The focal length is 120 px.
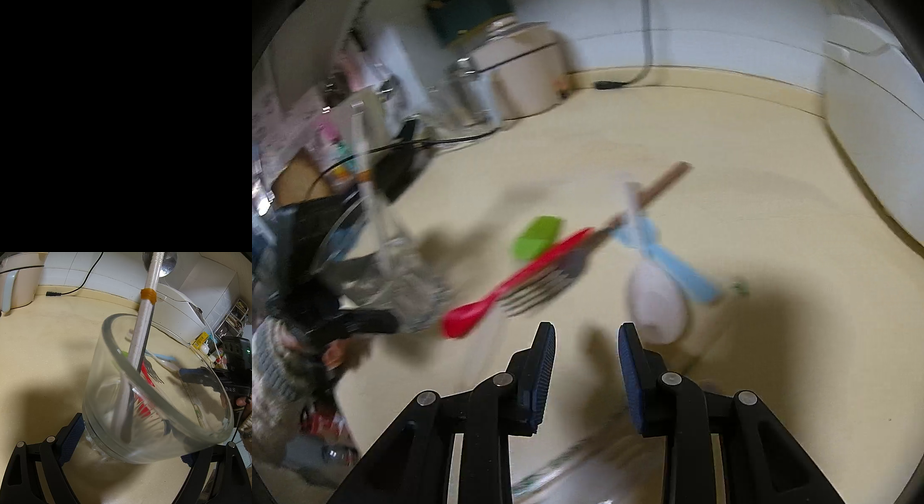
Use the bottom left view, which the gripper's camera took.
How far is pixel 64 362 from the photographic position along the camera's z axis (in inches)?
6.24

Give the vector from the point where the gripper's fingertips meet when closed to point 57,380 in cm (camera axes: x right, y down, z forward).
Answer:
(-8.8, -3.9, 0.6)

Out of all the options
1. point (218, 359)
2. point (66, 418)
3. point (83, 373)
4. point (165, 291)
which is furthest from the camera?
point (218, 359)

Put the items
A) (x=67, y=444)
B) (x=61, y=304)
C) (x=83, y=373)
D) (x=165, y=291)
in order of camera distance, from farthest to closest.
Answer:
1. (x=165, y=291)
2. (x=61, y=304)
3. (x=83, y=373)
4. (x=67, y=444)

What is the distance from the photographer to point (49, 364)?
0.144 metres

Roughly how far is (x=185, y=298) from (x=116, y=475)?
0.552 m

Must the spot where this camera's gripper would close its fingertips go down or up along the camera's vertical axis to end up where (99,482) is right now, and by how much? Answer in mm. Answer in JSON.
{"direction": "down", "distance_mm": 59}

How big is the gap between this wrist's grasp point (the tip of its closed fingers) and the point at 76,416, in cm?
5.3

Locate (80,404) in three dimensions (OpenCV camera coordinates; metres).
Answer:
(-0.054, 0.030, 0.130)

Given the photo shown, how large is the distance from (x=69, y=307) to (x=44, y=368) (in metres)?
0.265

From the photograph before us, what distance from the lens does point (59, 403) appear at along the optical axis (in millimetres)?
118

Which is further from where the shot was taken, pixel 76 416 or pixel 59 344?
pixel 59 344

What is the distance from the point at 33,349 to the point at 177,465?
0.279 meters

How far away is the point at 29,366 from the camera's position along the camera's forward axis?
0.412 feet

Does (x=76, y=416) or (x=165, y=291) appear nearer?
(x=76, y=416)

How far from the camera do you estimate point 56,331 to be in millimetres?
196

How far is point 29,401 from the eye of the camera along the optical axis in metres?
0.100

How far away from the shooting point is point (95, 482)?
7.8 cm

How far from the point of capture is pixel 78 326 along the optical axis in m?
0.238

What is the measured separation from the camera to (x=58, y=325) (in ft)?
0.701

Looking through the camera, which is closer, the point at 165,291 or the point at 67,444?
the point at 67,444

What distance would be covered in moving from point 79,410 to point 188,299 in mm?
547

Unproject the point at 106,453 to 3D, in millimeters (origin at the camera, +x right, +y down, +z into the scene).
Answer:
(-20, 76, 102)

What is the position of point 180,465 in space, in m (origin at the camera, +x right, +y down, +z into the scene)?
(0.079, 0.125, 0.123)

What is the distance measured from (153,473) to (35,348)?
0.800 ft

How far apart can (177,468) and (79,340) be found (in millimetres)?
270

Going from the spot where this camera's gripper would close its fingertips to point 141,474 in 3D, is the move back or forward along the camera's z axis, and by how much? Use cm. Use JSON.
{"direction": "back", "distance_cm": 2.8}
